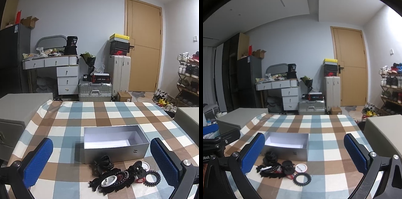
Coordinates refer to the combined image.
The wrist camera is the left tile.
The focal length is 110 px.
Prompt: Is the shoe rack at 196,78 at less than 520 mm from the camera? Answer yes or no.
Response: No.

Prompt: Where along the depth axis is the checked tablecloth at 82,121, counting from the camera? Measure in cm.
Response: 49.7 cm.

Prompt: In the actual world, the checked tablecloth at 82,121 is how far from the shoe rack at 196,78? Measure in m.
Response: 1.556 m.

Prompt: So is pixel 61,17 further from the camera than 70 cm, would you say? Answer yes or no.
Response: Yes.

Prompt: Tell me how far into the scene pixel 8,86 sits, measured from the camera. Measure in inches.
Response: 62.7 in.

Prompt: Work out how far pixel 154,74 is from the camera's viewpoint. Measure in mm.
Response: 2344 mm.

